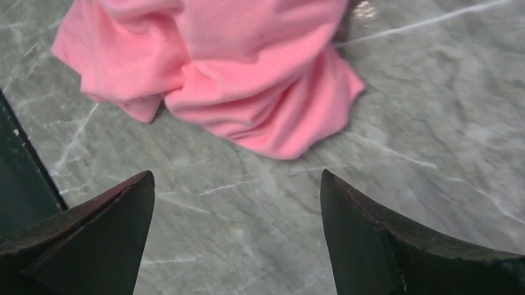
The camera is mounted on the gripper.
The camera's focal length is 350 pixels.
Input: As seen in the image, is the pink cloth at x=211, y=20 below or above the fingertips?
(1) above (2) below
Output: (1) above
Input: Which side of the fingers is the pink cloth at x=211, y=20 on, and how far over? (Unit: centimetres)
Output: 1.3 centimetres left
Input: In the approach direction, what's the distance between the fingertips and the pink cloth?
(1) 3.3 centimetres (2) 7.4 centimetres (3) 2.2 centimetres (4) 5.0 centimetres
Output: (2) 7.4 centimetres
